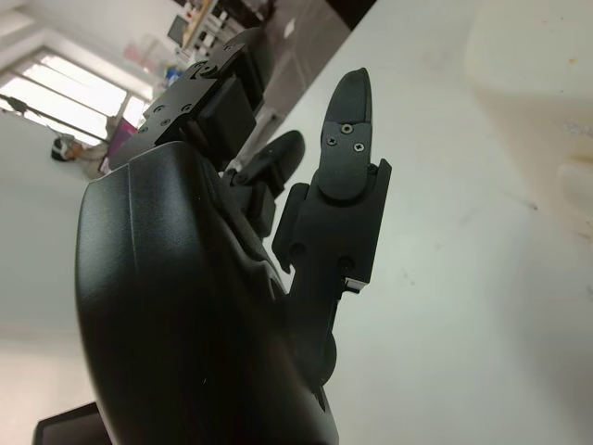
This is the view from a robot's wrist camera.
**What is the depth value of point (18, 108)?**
1551 millimeters

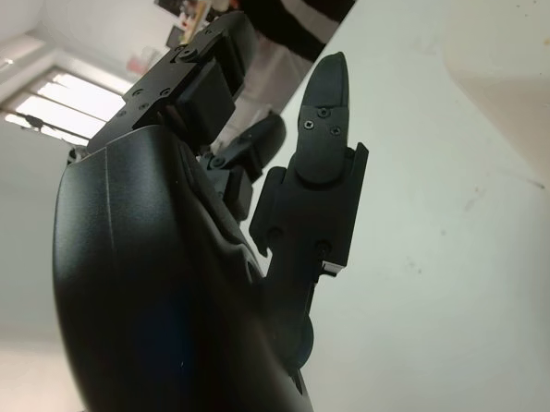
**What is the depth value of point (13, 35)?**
2285 millimeters

